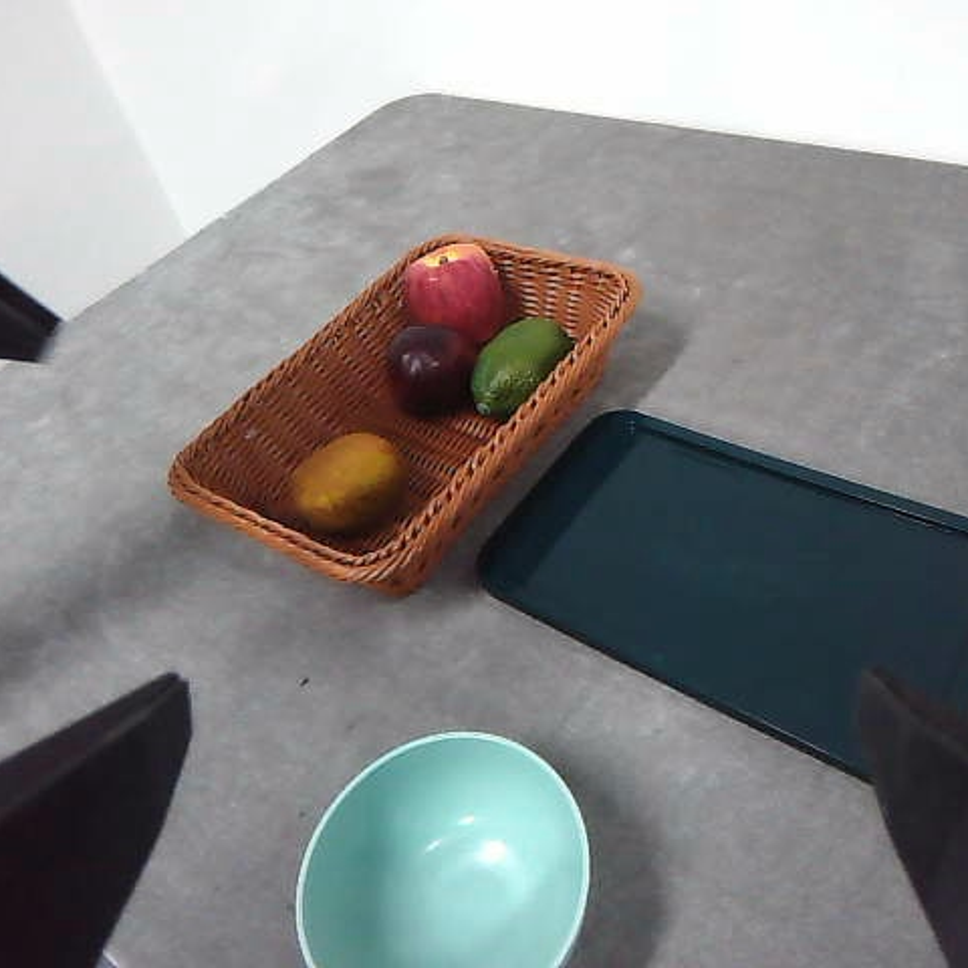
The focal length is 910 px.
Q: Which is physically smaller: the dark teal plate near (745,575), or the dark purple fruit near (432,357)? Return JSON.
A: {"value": "dark purple fruit"}
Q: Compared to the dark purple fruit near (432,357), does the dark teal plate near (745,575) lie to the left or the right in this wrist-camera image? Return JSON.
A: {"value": "right"}
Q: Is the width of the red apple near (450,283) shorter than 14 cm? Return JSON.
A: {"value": true}
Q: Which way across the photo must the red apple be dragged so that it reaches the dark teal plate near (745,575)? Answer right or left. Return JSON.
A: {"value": "right"}
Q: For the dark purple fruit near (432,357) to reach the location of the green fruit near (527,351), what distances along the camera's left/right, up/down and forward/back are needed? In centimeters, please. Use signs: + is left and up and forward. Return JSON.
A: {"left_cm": -6.1, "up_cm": 0.3, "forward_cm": -0.8}
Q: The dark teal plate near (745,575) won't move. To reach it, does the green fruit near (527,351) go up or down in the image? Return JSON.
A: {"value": "down"}
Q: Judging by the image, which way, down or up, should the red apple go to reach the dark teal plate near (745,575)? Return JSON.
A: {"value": "down"}
